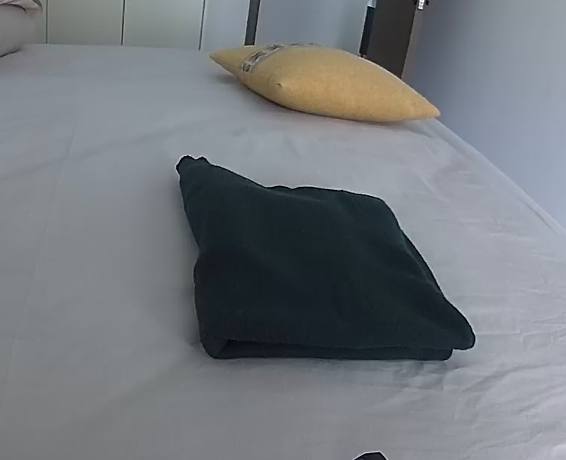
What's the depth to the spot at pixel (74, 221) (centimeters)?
Roughly 51.1 centimeters from the viewpoint.
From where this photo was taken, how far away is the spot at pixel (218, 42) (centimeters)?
275.4 centimeters from the camera.
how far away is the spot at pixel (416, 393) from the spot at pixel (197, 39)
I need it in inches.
Roughly 98.1 inches.
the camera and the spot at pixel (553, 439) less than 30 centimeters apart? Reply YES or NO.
NO
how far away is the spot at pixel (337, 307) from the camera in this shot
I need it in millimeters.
I'd say 429 millimeters.
